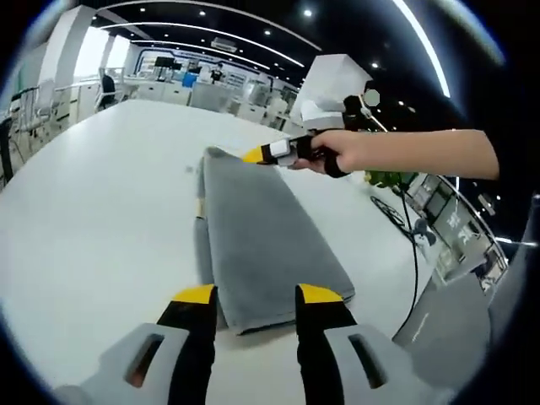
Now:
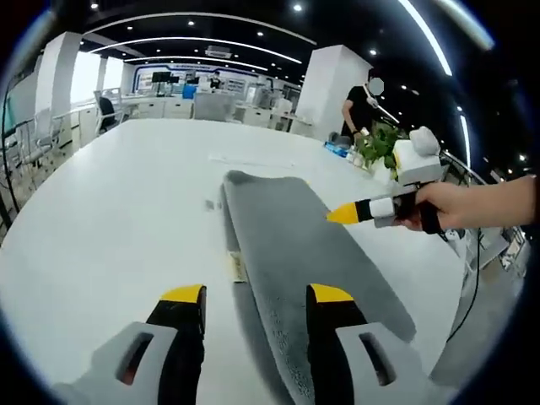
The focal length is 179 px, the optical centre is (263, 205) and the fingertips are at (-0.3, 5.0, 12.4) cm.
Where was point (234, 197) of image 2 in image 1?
[211, 168]
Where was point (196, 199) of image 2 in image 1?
[178, 173]
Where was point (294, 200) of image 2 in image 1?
[265, 184]
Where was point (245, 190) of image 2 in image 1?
[222, 165]
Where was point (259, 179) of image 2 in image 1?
[234, 157]
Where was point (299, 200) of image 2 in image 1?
[269, 185]
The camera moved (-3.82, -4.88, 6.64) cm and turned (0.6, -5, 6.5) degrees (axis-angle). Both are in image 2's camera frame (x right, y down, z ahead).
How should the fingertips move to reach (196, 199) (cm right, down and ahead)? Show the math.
Same point in image 1: (178, 173)
Lens distortion: too large to triangulate
Estimated depth ≈ 26.7 cm
Right of the camera ≈ -10.6 cm
Down from the camera ≈ -1.0 cm
Offset = (right, down, depth) − fingertips = (-10.6, -1.0, 26.7) − (-0.3, 5.0, 12.4) = (-10.3, -6.0, 14.3) cm
Is that point where the fingertips would close? no
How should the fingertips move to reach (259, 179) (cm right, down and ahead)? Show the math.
Same point in image 1: (234, 157)
Lens distortion: small
Without the rotation = (234, 157) rotated by (-0.6, 5, -6.5) degrees = (245, 162)
Parallax in y = 162 − 179 = -17 px
Pixels from centre = 162 − 205 = -43 px
Depth = (focal length × move down − pixels from centre × move ahead) ÷ parallax = (179 × (-4.88) − (-43) × 6.64) ÷ (-17) = (-873.52 − (-285.52)) ÷ (-17) = -588 ÷ (-17) = 34.6 cm
Right of the camera = (x − centre x) × depth ÷ focal length = (259 − 263) × 34.6 ÷ 179 = -0.8 cm
Down from the camera = (y − centre y) × depth ÷ focal length = (179 − 205) × 34.6 ÷ 179 = -5.0 cm
Offset = (right, down, depth) − fingertips = (-0.8, -5.0, 34.6) − (-0.3, 5.0, 12.4) = (-0.5, -10.0, 22.2) cm
Is that point where the fingertips would close? no
